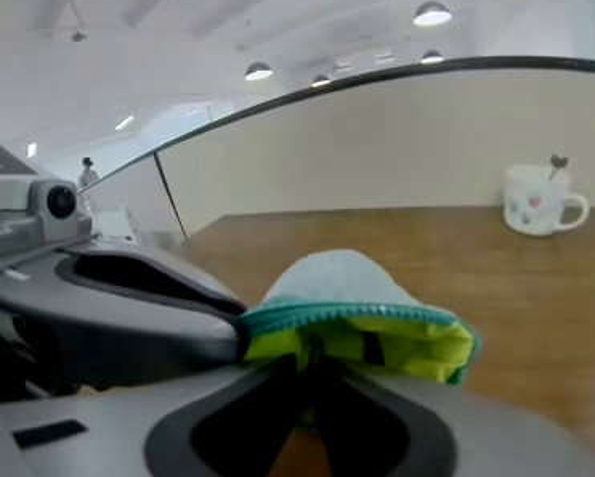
Give the range difference of pixel (440, 52) relative to pixel (473, 36).
by 0.59 m

Out of pixel (234, 158) and pixel (157, 138), which one is the farther away?
Pixel (157, 138) is further.

Please give distance of pixel (222, 50) from pixel (429, 273).
The distance is about 5.32 m.

Which has the larger distance to the camera, pixel (429, 273) or pixel (308, 317)?
Pixel (429, 273) is deeper.

Find the depth of pixel (222, 50).
Close to 3.83 m.

Find the distance between pixel (308, 317) and pixel (234, 158).
They're about 0.62 m apart.

